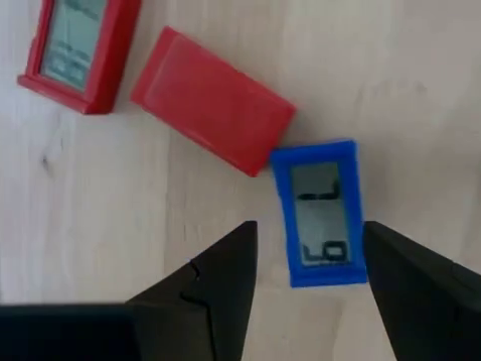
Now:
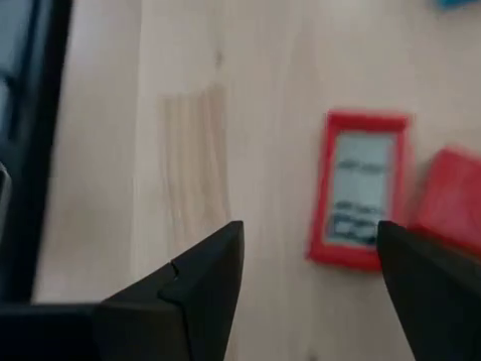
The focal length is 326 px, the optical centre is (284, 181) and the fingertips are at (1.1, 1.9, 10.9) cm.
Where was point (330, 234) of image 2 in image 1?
[46, 67]
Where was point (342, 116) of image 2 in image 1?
out of view
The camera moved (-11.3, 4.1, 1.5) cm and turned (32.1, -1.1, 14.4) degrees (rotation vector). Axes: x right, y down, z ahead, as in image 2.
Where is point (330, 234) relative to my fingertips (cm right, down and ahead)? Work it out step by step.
Match in image 1: (46, 67)
Lens distortion: small
With the camera's turn undone = (46, 67) rotated by (-32.1, 1.1, -14.4) degrees = (54, 316)
Disparity in x = 54 - 330 = -276 px
Pixels from centre = 54 - 284 = -230 px
Depth = (focal length · move right - pixels from centre · move ahead) / disparity = (326 · (-11.3) - (-230) · 1.5) / (-276) = (-3683.8 - (-345)) / (-276) = -3338.8 / (-276) = 12.1 cm
Right of the camera = (x - centre x) · depth / focal length = (330 - 284) · 12.1 / 326 = 1.7 cm
Down from the camera = (y - centre y) · depth / focal length = (234 - 181) · 12.1 / 326 = 2.0 cm
Offset = (right, down, depth) - fingertips = (1.7, 2.0, 12.1) - (1.1, 1.9, 10.9) = (0.6, 0.1, 1.2) cm
Between the fingers? maybe
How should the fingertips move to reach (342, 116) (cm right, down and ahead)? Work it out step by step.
Match in image 1: out of view, so can't triangulate
Estimated depth ≈ 14.3 cm
Right of the camera = (x - centre x) · depth / focal length = (342 - 284) · 14.3 / 326 = 2.5 cm
Down from the camera = (y - centre y) · depth / focal length = (116 - 181) · 14.3 / 326 = -2.9 cm
Offset = (right, down, depth) - fingertips = (2.5, -2.9, 14.3) - (1.1, 1.9, 10.9) = (1.4, -4.8, 3.4) cm
Between the fingers? no
